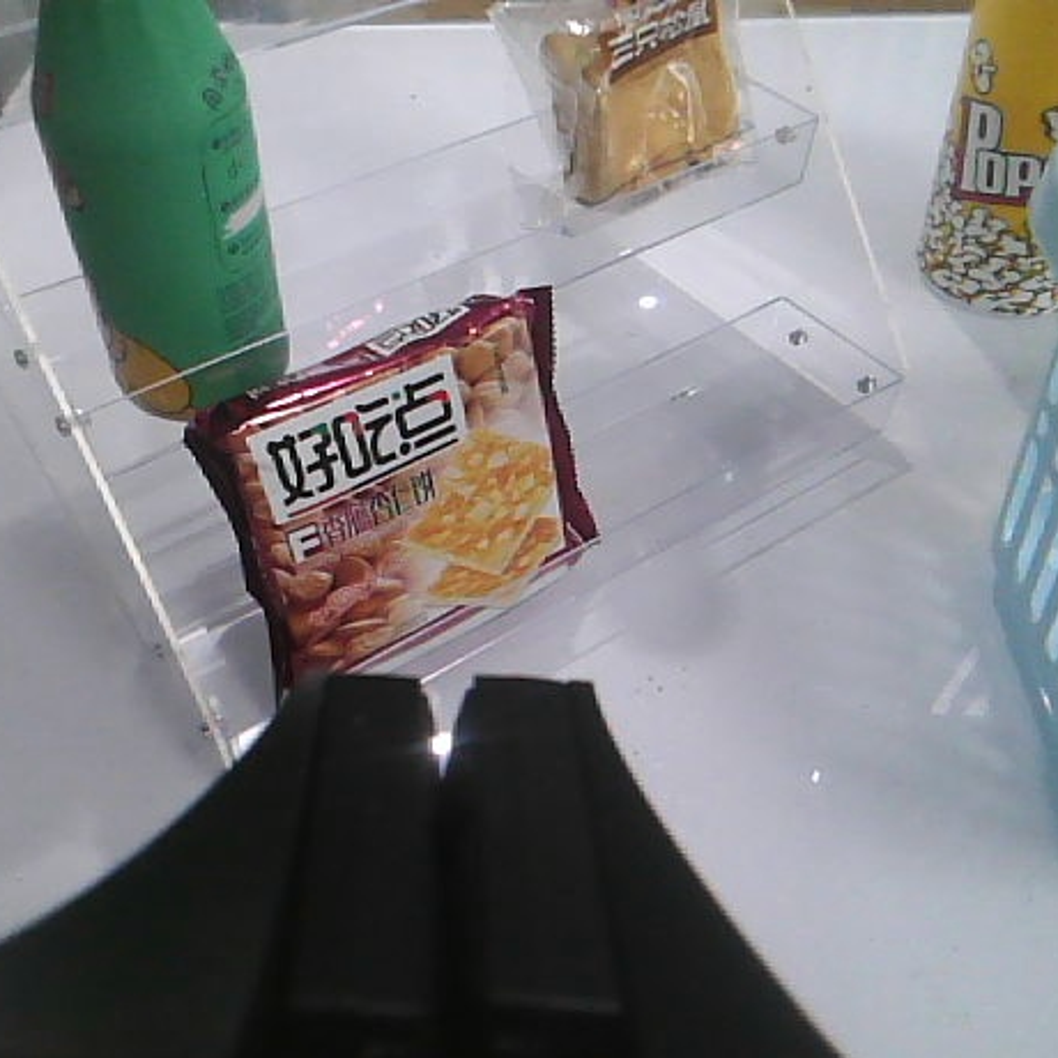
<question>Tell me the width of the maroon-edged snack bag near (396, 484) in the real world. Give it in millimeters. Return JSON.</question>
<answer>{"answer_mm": 136}</answer>
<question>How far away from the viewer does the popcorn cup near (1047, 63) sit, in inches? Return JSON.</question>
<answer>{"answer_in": 19.7}</answer>
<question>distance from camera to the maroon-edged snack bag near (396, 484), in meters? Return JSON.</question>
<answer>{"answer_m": 0.404}</answer>
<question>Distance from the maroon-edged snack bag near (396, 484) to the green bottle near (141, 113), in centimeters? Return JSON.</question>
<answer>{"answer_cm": 14.8}</answer>
